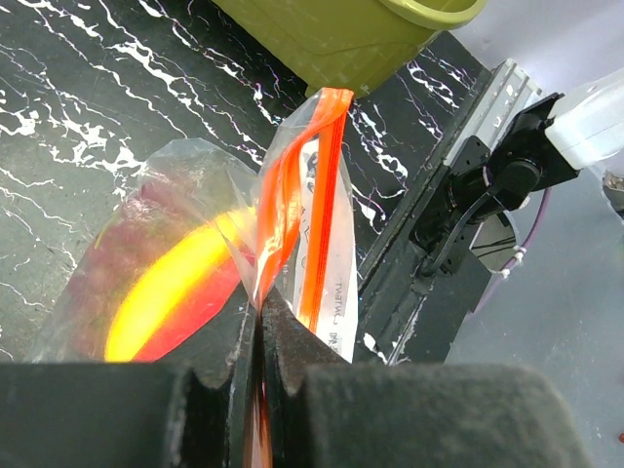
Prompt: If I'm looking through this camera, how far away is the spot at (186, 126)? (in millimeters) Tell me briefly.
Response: The spot at (186, 126) is at a depth of 399 mm.

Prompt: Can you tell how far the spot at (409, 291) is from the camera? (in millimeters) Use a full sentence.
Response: The estimated depth of the spot at (409, 291) from the camera is 472 mm.

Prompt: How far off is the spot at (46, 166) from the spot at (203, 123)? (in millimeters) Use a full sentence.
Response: The direct distance between the spot at (203, 123) and the spot at (46, 166) works out to 149 mm.

